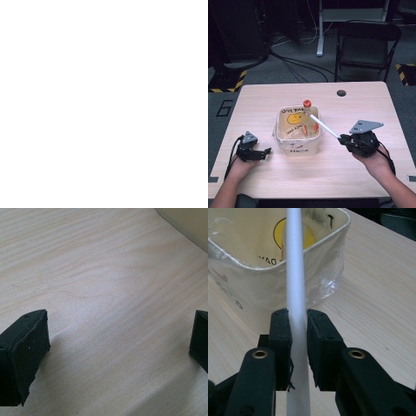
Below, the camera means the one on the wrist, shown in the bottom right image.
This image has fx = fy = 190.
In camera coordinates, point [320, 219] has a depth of 26.5 centimeters.
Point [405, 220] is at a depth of 185.0 centimeters.
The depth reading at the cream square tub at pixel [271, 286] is 18.0 centimeters.
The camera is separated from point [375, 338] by 30.8 centimeters.
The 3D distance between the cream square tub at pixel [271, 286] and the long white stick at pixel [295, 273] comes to 6.8 centimeters.
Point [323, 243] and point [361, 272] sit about 21.2 centimeters from each other.
